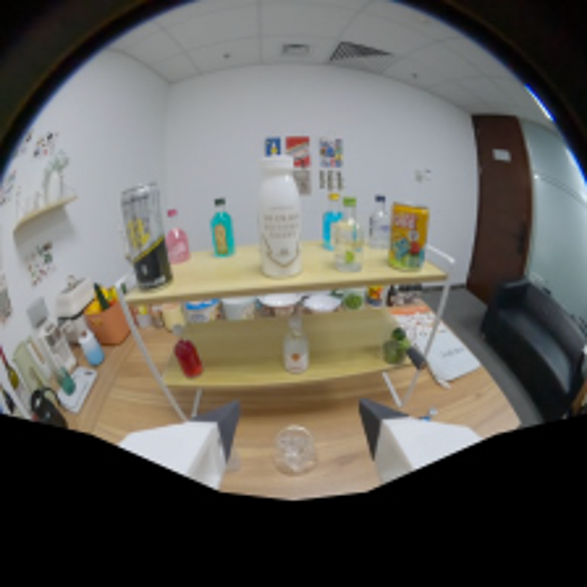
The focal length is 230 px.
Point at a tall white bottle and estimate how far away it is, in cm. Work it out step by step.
Pixel: (279, 210)
Edges: (258, 216), (300, 216)
Apparent size = 300 − 258 = 42 px
Physical size ≈ 4.9 cm
Depth = focal length × physical size ÷ apparent size = 230 × 4.9 ÷ 42 = 26.8 cm
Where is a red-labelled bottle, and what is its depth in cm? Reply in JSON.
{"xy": [187, 352], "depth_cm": 33.1}
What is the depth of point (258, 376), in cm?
36.1
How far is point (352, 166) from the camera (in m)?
1.835
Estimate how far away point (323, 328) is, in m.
0.473
